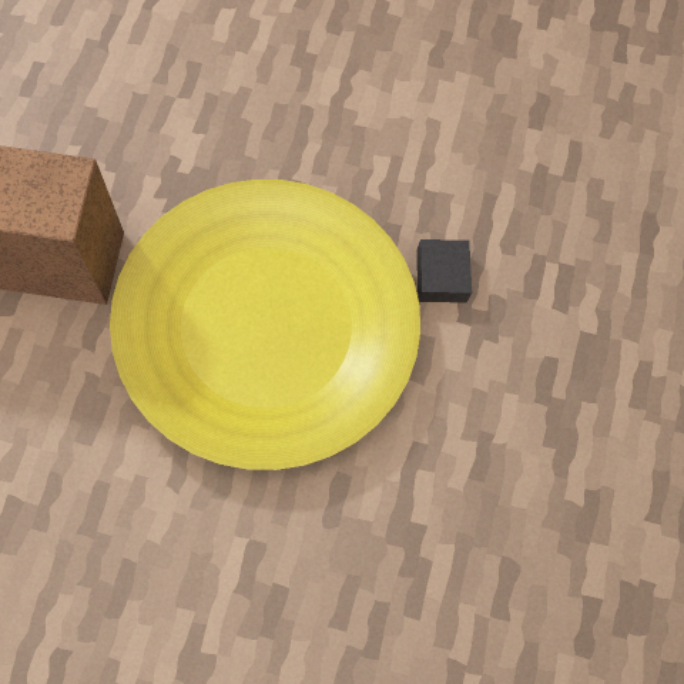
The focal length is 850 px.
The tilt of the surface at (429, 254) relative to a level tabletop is 0°.
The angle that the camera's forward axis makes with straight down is 19°.
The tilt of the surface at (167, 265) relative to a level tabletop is 23°.
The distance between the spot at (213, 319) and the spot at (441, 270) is 0.143 metres.
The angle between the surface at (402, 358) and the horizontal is 23°.
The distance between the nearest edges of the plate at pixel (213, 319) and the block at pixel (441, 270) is 0.006 metres.
